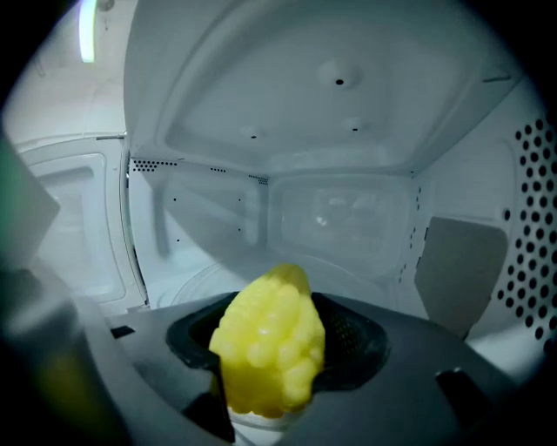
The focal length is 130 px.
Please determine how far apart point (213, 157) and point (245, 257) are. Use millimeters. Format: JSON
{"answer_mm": 187}
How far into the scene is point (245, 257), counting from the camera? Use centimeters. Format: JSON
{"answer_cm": 25.6}
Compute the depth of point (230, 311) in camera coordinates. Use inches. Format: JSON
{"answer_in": 2.9}
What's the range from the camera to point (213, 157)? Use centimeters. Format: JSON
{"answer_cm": 16.4}
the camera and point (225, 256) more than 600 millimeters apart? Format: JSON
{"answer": false}
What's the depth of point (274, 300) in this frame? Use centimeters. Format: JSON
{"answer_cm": 8.3}
